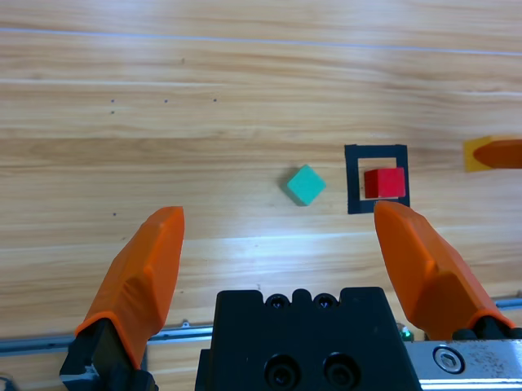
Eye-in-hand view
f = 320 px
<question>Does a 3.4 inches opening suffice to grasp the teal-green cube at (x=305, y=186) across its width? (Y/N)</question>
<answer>Y</answer>
